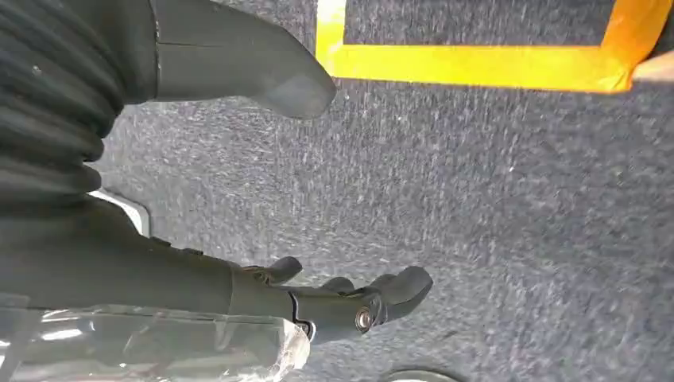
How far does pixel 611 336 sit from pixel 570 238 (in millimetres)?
175

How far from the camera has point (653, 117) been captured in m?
0.458

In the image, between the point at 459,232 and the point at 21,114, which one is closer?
the point at 21,114

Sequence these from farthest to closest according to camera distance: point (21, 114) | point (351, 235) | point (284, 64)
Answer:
point (351, 235) → point (284, 64) → point (21, 114)

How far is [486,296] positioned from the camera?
0.632 m

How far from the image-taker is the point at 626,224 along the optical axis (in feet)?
1.647

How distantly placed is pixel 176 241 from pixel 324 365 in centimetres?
57.0

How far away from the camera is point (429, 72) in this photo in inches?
22.90

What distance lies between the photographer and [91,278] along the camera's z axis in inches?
7.61

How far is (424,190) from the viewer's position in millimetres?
640

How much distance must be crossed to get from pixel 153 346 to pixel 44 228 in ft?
0.297

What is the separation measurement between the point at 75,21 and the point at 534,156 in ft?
1.893

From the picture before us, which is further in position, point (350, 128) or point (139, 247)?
point (350, 128)

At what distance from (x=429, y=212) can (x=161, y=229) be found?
33.22 inches

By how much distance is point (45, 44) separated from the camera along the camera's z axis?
159mm

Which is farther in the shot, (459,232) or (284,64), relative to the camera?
(459,232)

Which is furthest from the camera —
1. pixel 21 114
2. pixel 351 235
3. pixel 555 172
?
pixel 351 235

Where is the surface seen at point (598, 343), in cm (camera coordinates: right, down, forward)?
(42.9, 24.7, 56.0)

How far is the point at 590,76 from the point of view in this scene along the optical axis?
47.7 centimetres

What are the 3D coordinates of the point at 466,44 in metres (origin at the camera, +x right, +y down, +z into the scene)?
(0.205, -0.237, 0.545)

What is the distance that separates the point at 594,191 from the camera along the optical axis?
20.17 inches

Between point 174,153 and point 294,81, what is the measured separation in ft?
2.599

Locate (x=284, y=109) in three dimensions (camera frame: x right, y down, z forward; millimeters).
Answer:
(-47, -74, 304)
